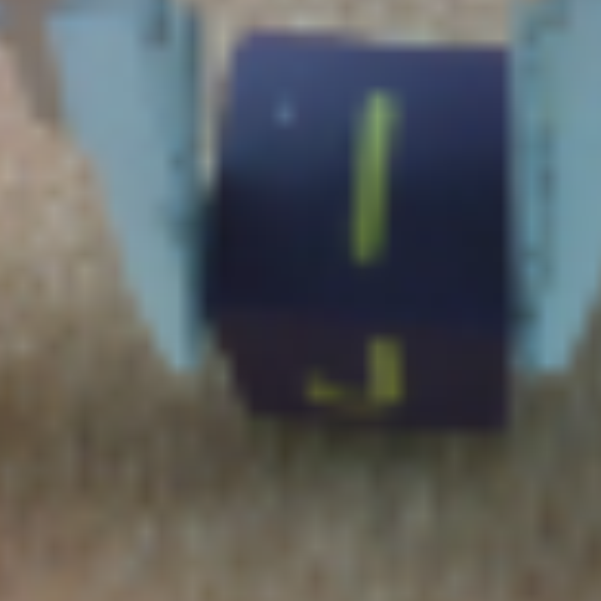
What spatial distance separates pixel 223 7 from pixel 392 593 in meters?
0.105

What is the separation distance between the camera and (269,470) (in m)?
0.208

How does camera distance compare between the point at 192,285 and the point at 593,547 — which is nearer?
the point at 192,285

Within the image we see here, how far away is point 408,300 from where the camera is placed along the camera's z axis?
0.581ft

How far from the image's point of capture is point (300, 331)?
0.597 feet

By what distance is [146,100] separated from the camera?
0.511 ft

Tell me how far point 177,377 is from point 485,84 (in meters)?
0.060

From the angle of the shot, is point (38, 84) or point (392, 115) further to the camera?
point (392, 115)

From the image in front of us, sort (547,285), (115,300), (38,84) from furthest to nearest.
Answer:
1. (115,300)
2. (547,285)
3. (38,84)

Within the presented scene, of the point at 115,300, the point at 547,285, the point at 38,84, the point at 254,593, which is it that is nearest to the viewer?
the point at 38,84

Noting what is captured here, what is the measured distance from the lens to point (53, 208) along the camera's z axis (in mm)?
235

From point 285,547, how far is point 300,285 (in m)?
0.039

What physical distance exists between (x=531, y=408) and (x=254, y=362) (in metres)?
0.040

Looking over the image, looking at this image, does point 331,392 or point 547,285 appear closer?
point 547,285

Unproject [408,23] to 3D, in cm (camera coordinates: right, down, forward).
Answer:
(1.7, -4.4, 25.4)

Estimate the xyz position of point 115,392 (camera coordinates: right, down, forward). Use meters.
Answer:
(-0.024, 0.012, 0.216)

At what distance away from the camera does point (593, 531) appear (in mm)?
200

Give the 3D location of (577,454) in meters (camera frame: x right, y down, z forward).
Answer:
(0.036, 0.020, 0.206)

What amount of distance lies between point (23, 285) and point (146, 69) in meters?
0.080

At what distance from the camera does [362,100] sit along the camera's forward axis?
186mm

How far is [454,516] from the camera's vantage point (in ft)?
0.664

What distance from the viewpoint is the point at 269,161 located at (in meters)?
0.184
